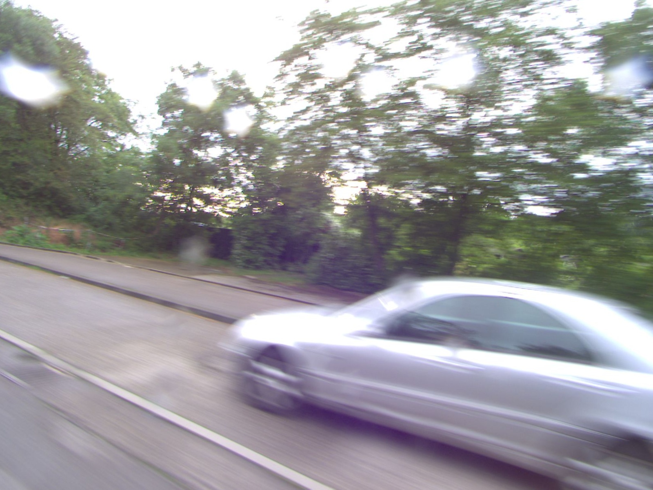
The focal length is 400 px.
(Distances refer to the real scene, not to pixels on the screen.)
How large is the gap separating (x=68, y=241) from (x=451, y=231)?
58.4 feet

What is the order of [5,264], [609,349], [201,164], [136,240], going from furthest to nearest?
[201,164], [136,240], [5,264], [609,349]

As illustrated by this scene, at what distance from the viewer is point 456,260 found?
49.3 ft

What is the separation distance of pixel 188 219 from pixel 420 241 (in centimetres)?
1482

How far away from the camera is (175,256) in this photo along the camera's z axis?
22.5 metres

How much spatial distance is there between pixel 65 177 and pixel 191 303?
53.1 feet

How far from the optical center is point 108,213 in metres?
20.6

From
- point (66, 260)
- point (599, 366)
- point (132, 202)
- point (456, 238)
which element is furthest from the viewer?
point (132, 202)

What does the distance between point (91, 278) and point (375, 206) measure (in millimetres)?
9684

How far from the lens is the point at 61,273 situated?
391 inches

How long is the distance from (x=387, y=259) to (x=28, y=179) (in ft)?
59.2

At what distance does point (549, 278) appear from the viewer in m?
13.9

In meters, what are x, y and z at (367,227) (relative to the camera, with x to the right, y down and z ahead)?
(1.86, -0.75, 18.39)

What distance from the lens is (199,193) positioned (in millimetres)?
25419

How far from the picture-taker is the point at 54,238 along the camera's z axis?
63.0 feet

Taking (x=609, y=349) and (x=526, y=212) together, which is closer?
(x=609, y=349)

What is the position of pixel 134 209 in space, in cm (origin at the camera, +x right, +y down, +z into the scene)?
(-1110, -199, 2310)

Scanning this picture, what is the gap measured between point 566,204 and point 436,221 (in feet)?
14.5

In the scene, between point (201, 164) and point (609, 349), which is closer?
point (609, 349)

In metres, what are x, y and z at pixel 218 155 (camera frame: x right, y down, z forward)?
(-7.08, -5.60, 26.29)

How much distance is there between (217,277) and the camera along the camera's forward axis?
1672 cm

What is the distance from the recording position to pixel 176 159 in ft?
58.6
